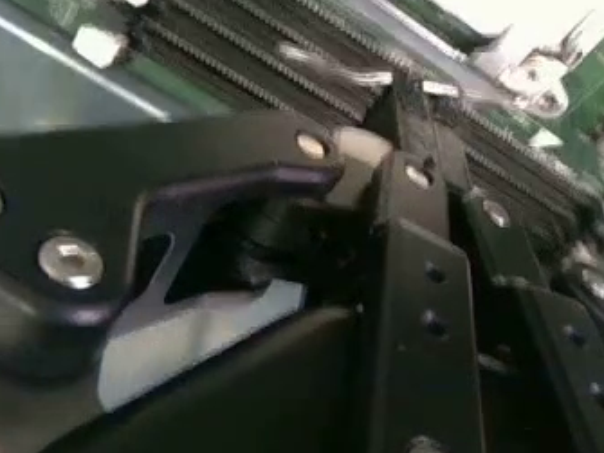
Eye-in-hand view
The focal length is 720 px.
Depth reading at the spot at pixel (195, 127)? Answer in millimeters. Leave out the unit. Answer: 101
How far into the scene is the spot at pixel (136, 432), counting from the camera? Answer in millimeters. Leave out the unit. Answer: 64
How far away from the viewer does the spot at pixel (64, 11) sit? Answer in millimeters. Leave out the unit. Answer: 189
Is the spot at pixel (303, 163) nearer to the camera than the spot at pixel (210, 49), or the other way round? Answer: spot at pixel (303, 163)
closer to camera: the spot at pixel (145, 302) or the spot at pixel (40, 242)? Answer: spot at pixel (40, 242)
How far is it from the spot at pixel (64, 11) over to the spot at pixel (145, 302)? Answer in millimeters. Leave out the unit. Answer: 122
